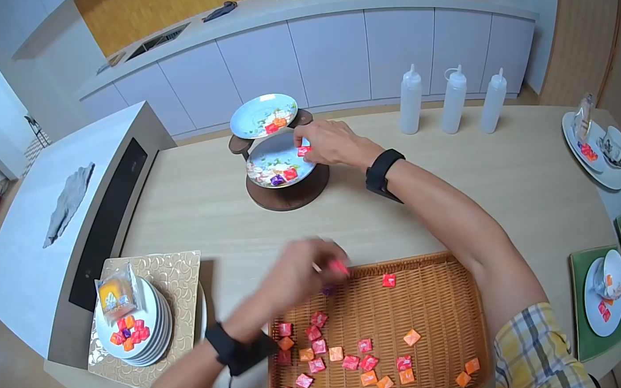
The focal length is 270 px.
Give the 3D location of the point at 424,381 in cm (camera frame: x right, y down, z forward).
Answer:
(19.0, 29.7, 33.1)

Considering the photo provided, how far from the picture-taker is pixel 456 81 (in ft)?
1.679

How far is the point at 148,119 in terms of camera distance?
739mm

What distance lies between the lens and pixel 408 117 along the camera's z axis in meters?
0.606

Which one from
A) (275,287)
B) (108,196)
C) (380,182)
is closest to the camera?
(275,287)

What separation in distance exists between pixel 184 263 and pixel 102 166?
1.239 feet

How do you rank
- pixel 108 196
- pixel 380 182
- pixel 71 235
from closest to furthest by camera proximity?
pixel 380 182 < pixel 71 235 < pixel 108 196

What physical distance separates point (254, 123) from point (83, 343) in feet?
2.091

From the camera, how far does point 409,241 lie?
1.612 feet

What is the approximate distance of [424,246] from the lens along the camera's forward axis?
1.585ft

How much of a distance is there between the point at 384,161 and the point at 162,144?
77.0 centimetres

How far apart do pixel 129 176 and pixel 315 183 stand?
0.515 meters

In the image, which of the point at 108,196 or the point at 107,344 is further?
the point at 108,196

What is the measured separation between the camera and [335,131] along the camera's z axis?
16.22 inches

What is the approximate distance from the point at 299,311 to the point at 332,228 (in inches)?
6.89

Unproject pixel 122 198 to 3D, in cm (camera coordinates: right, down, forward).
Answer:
(-50.2, 1.3, 60.6)

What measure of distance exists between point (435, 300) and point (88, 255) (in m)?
0.729

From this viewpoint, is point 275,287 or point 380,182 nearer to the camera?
point 275,287

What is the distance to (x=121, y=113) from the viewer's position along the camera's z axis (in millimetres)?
670

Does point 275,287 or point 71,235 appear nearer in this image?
point 275,287

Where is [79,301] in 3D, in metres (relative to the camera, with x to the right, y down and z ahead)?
(-0.493, 0.241, 0.396)

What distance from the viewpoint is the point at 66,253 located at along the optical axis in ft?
1.360

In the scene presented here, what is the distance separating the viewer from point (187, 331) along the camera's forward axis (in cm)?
40.1
